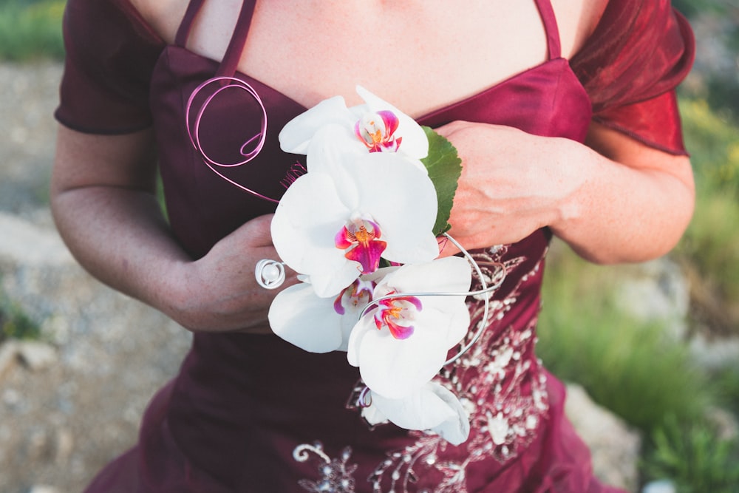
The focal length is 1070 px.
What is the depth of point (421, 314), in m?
0.615
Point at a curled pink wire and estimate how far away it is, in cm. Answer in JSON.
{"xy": [196, 128], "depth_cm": 67.9}
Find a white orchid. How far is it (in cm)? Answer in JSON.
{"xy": [355, 219], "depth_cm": 58.9}
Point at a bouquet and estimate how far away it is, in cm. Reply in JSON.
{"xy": [375, 259], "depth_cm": 58.8}
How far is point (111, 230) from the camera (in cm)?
86.2
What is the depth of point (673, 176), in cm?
87.4
